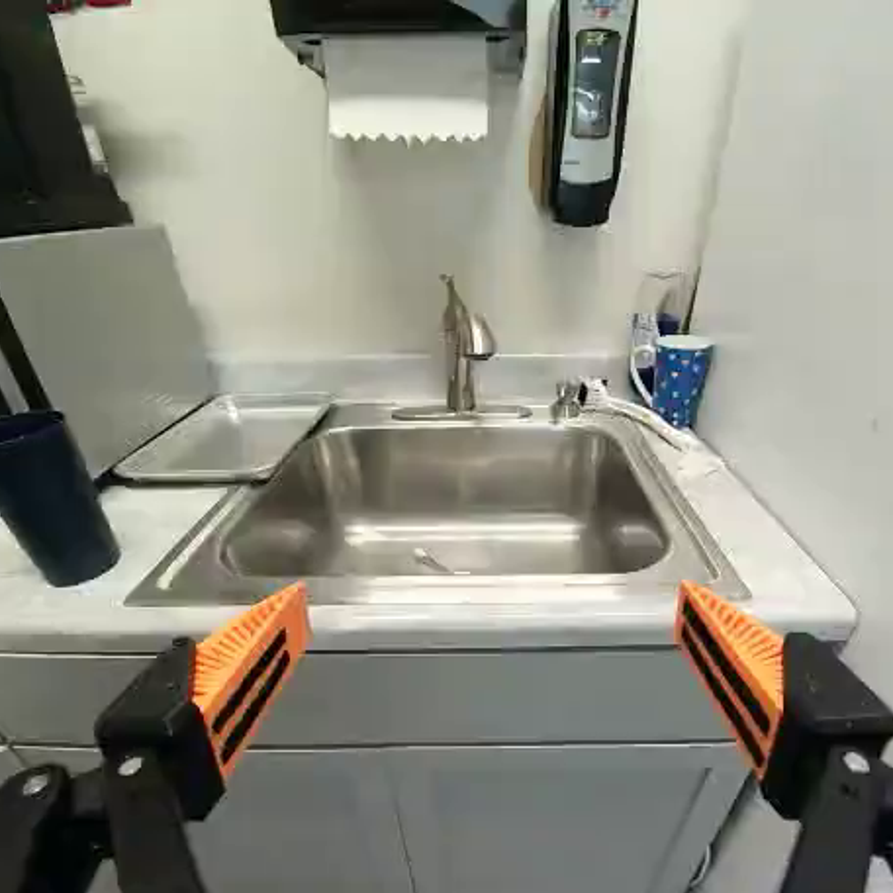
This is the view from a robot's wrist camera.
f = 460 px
When you look at this photo, can you tell me which of the two, the dark blue cup at 40,500 or the dotted blue cup at 682,380, is positioned farther away from the camera that took it?
dotted blue cup
how far away is the soap dispenser at 592,108 from the shallow metal tray at 224,439
Answer in cm. Leave out the unit.
71.9
the depth at the soap dispenser at 592,108? Answer in cm. Leave out the unit.
60.2
Which has more distance from the camera: the shallow metal tray at 224,439 or the microwave at 96,331?
shallow metal tray
how far away is the sink at 451,500 from the camera in this shot
Answer in cm. Leave out the unit.
83.0
